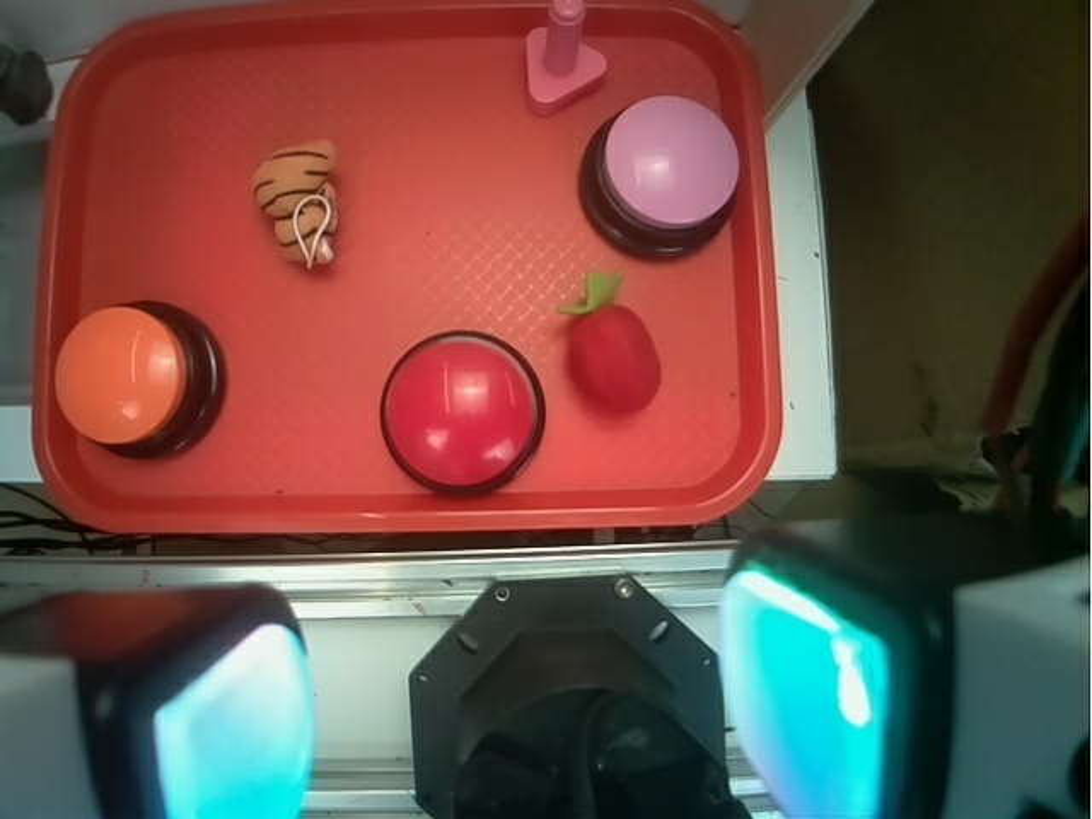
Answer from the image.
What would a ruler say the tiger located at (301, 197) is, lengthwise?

roughly 5.7 centimetres

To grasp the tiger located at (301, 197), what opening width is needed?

roughly 3.8 centimetres

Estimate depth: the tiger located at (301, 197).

roughly 27.3 centimetres

